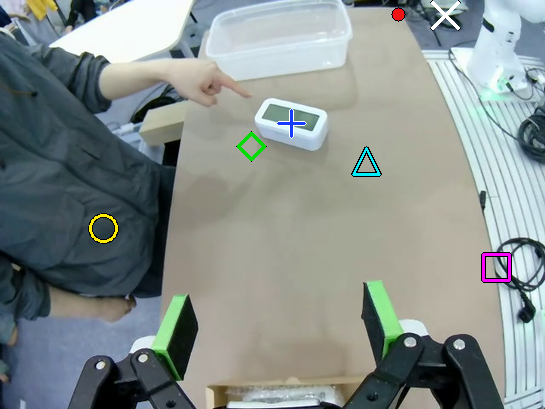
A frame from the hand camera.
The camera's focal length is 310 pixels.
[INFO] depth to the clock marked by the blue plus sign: 57.2 cm
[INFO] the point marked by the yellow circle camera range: 56.5 cm
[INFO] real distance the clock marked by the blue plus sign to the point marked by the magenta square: 53.8 cm
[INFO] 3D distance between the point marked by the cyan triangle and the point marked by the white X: 232.2 cm
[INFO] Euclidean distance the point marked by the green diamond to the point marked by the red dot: 61.0 cm
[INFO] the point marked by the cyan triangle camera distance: 56.3 cm
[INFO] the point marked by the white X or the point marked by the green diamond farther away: the point marked by the white X
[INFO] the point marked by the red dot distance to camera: 72.8 cm
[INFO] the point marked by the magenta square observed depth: 54.5 cm
